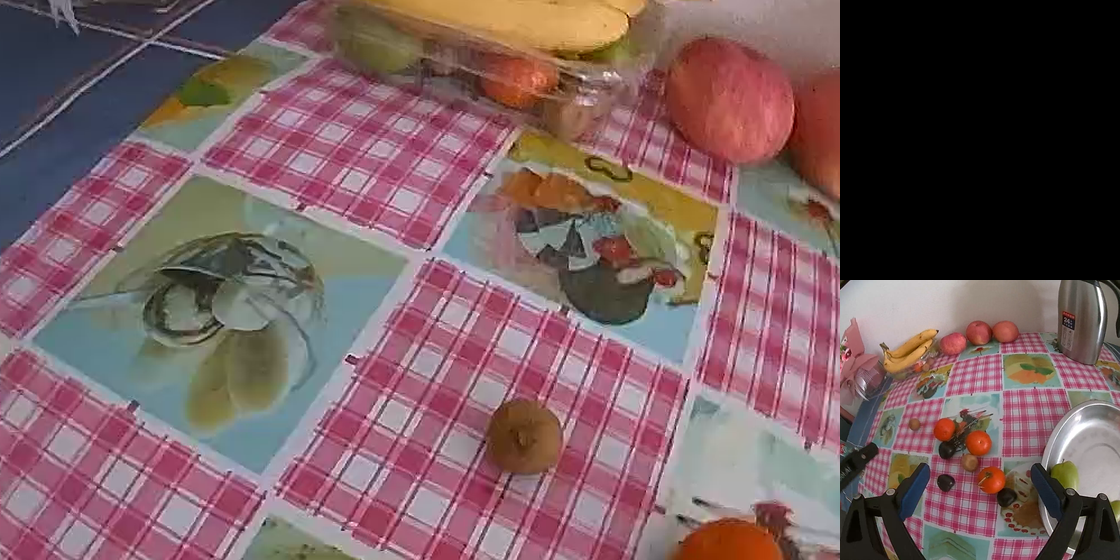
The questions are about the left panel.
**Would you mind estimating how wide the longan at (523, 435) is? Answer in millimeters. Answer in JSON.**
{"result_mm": 27}

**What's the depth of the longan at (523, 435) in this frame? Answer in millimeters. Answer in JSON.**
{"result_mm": 220}

